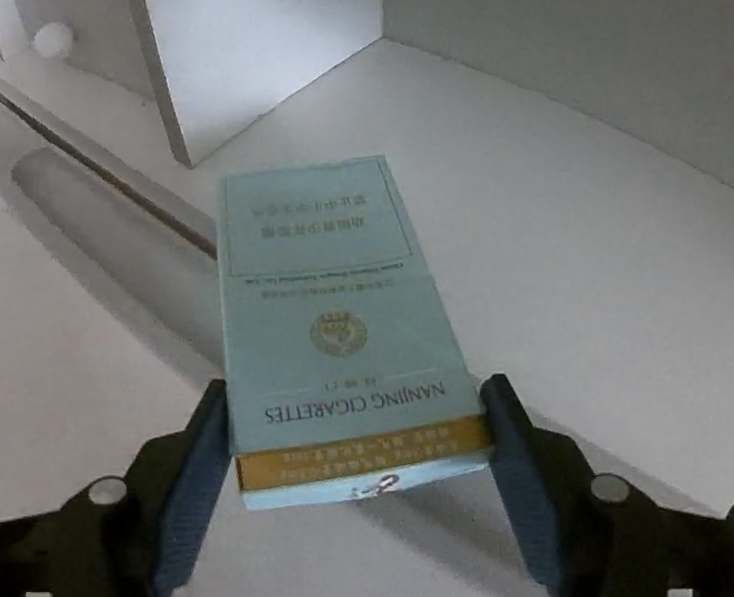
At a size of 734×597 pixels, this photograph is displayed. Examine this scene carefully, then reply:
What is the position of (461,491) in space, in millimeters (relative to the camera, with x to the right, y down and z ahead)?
(29, 60, 150)

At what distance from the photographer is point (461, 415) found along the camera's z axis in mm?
123

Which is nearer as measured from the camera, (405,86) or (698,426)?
(698,426)

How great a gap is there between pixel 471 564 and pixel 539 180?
17.2cm

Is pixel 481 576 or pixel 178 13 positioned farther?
pixel 178 13

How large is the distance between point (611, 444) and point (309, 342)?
0.113 m

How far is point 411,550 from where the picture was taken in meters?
0.139

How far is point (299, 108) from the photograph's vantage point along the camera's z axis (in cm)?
26.3

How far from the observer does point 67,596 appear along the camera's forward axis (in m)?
0.055

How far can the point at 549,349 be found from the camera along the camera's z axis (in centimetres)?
18.5

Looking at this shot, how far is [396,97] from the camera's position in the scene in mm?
266

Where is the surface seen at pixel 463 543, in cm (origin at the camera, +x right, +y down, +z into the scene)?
(2.9, 7.4, 14.1)

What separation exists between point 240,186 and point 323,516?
4.60 inches

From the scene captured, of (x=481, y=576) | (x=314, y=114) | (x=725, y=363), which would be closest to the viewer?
(x=481, y=576)

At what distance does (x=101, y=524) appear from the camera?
0.071 m

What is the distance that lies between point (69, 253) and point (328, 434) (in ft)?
0.527

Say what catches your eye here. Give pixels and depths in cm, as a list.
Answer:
- pale teal cigarette box (335,318): 14.5 cm

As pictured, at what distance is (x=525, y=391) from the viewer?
17.6cm
